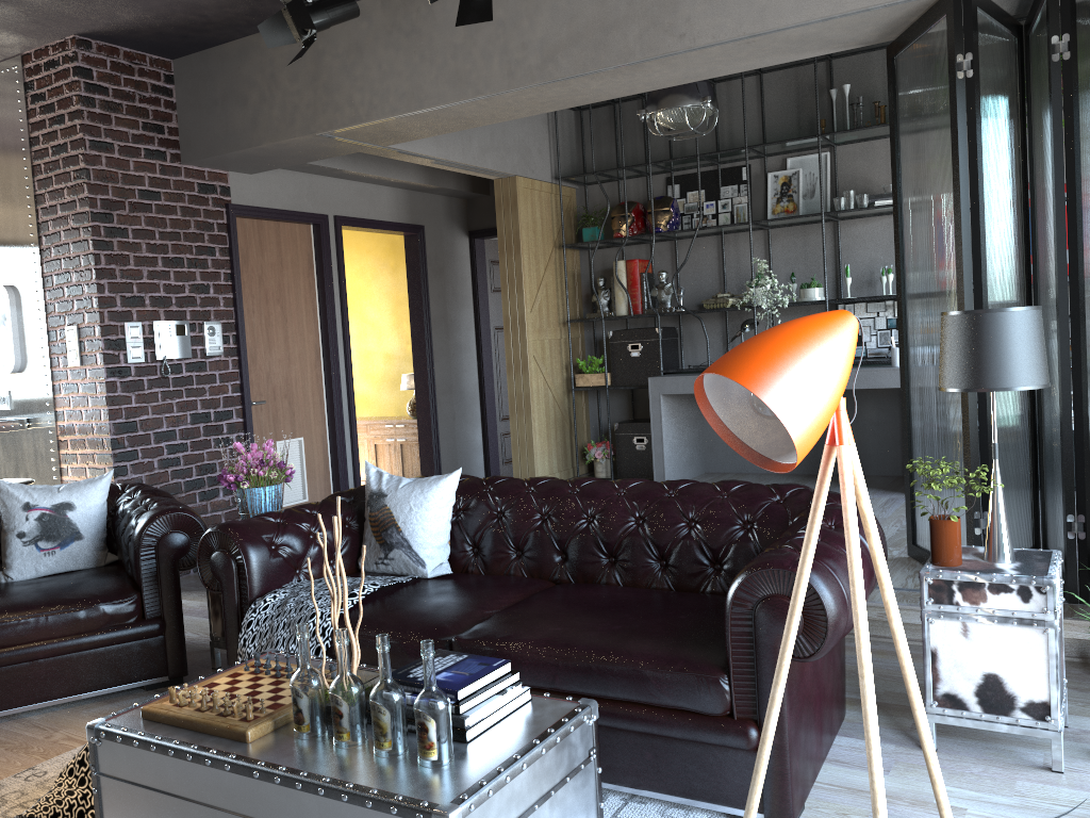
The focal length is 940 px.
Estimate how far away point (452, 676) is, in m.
2.483
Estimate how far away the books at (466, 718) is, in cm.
249.1
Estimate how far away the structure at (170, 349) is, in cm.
629.8
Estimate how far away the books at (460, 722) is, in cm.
250.2
